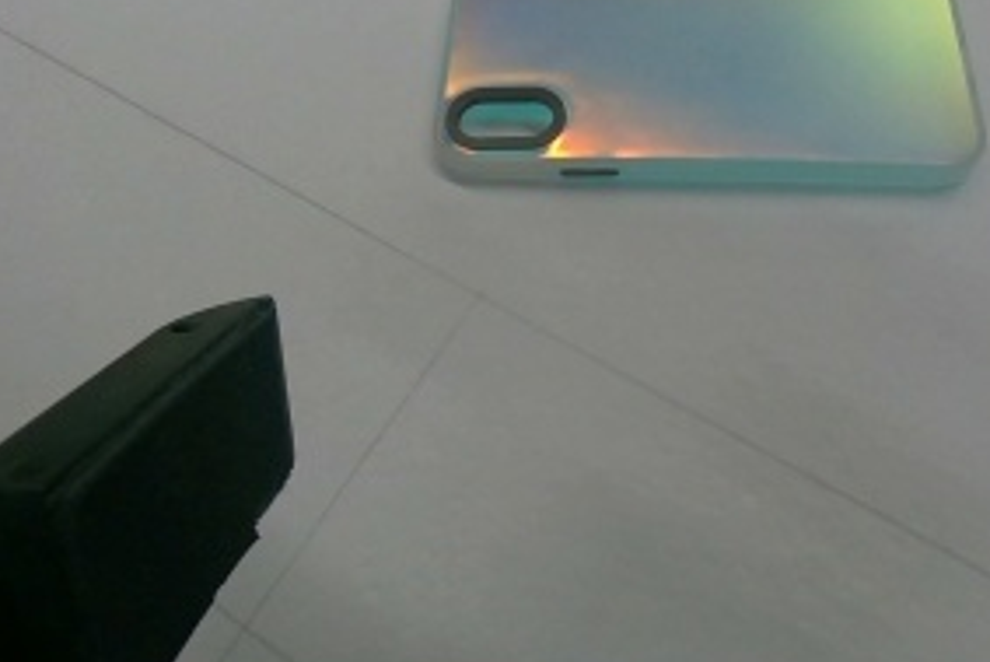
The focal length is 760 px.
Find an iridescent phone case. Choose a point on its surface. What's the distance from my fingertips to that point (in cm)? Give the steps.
Where the fingertips would meet: at (646, 331), depth ≈ 11.2 cm
Iridescent phone case: at (711, 71), depth ≈ 21.7 cm
Ahead = object depth - fingertip depth = 21.7 - 11.2 = 10.5 cm
Right of the fingertips ≈ 2.7 cm
Down from the fingertips ≈ -6.8 cm
Distance = √(ahead² + right² + down²) = √(10.5² + 2.7² + (-6.8)²) = 12.8 cm
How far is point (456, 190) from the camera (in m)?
0.211
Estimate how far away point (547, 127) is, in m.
0.208
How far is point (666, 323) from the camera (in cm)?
19.2
